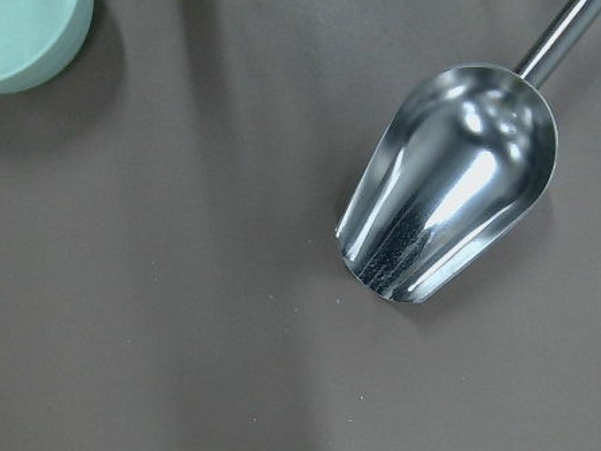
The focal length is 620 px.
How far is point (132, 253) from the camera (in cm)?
41.1
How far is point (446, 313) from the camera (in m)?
0.388
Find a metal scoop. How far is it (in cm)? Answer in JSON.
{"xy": [460, 164], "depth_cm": 36.7}
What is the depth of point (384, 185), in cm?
37.3
